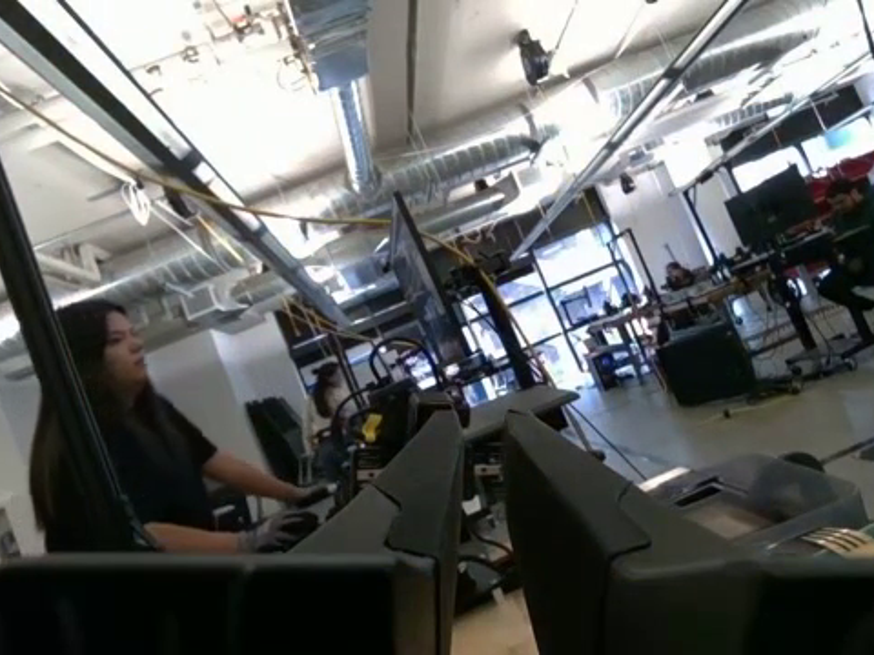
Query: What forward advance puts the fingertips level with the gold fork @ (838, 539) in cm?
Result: Still 23.2 centimetres.
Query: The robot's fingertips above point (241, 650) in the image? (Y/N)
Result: Y.
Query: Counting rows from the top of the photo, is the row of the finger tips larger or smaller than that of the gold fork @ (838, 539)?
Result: The row number is smaller for the finger tips.
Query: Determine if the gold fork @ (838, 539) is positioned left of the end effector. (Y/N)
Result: N
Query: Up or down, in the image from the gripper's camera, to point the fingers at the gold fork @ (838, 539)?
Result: Looks like down.
